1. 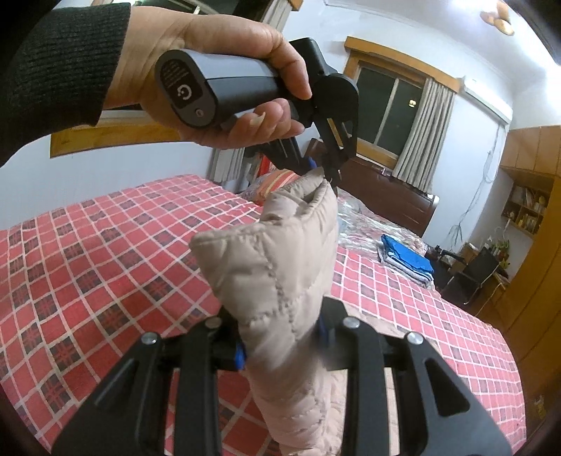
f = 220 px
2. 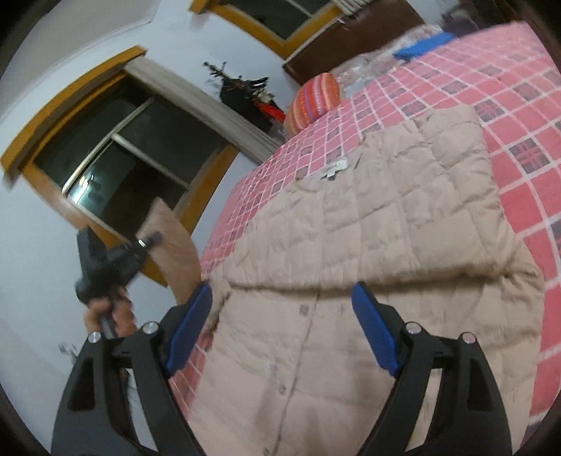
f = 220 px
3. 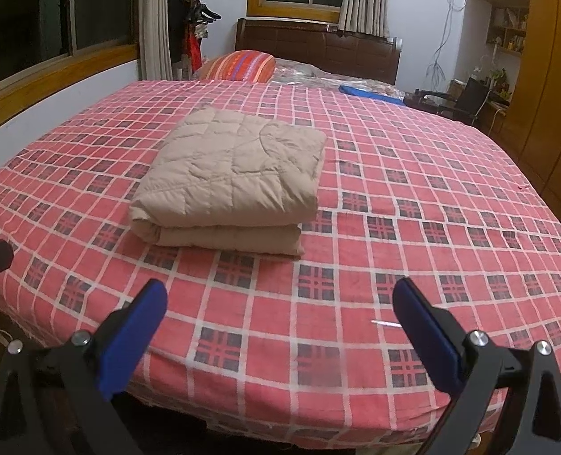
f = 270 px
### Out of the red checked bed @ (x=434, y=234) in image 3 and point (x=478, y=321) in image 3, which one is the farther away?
red checked bed @ (x=434, y=234) in image 3

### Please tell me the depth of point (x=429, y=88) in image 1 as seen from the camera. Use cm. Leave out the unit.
160.2

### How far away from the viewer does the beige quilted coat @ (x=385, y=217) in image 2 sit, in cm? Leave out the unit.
18.0

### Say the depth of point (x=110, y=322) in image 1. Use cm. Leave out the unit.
19.1

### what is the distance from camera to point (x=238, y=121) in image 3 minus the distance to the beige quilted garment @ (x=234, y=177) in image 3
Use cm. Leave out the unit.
8.7

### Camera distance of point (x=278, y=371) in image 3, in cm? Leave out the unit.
21.3

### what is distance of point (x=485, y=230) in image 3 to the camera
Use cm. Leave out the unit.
36.9

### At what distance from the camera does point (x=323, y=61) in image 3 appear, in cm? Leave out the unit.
232.5

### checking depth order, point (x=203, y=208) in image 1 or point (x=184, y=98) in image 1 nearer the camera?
point (x=184, y=98) in image 1

